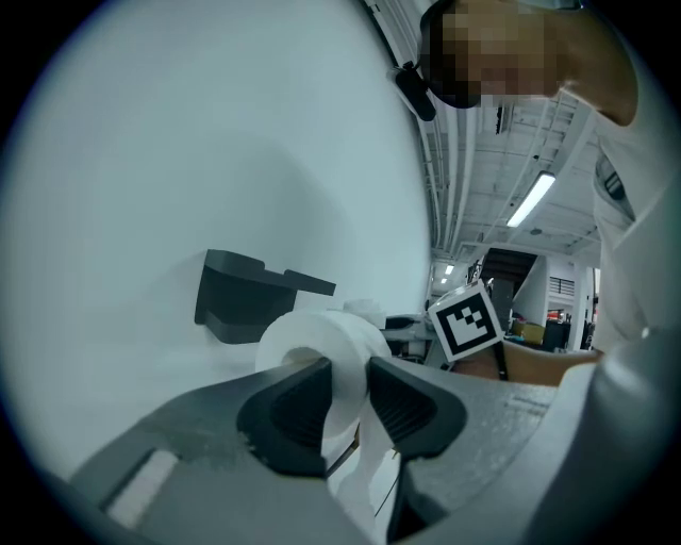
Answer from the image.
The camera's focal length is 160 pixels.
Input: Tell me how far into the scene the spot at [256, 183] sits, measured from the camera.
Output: 20.2 cm
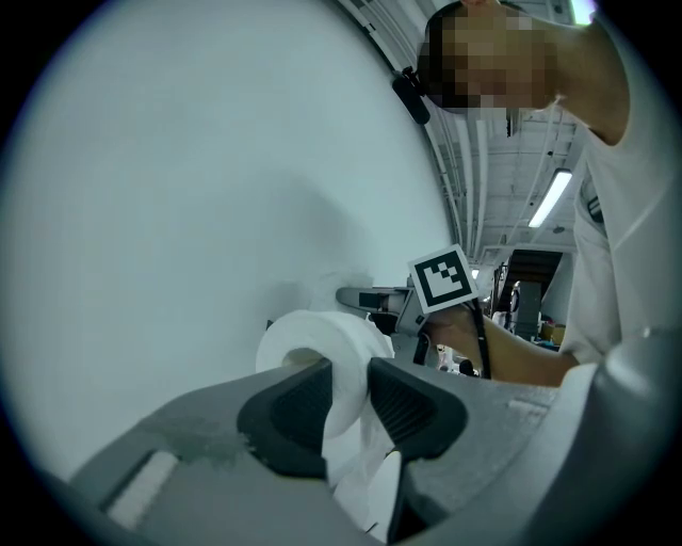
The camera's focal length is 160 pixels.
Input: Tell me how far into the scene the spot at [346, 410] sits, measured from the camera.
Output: 9.9 cm
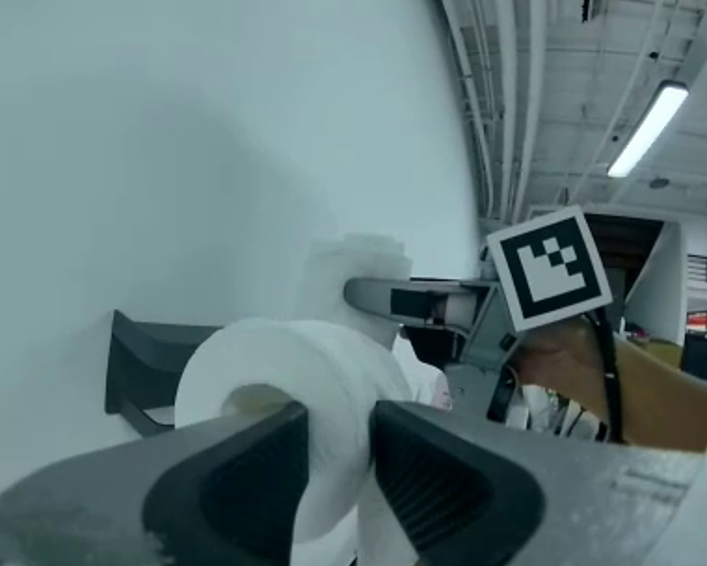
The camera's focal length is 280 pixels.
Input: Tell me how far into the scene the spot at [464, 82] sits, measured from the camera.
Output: 139.3 cm
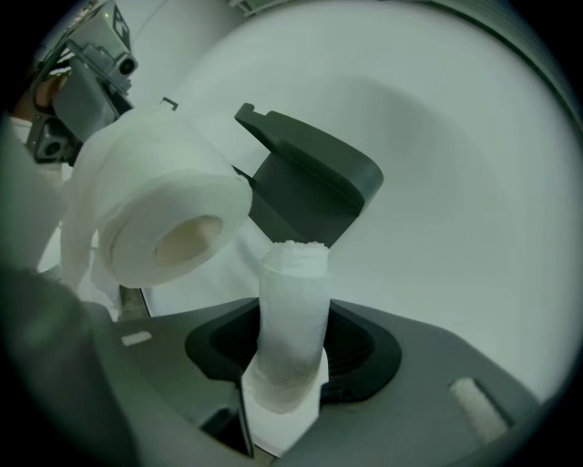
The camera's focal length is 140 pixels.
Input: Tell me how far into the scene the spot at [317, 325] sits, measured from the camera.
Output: 7.4 cm
